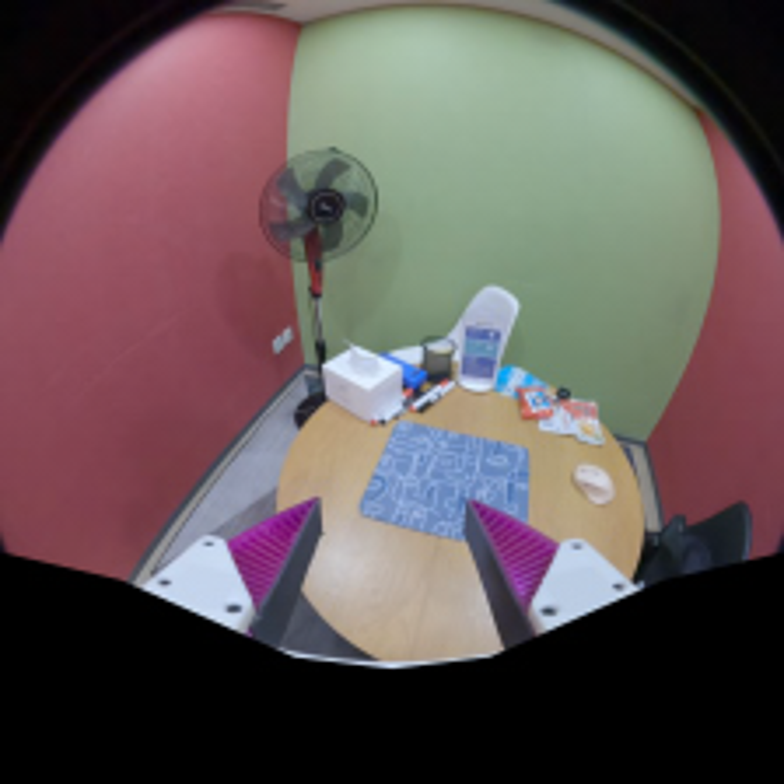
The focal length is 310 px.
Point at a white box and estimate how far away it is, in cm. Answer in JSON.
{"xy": [369, 386], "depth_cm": 63.4}
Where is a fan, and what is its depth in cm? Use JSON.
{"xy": [320, 204], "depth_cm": 87.6}
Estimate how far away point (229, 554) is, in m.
0.085
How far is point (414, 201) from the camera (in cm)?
122.2
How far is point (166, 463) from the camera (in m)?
1.033
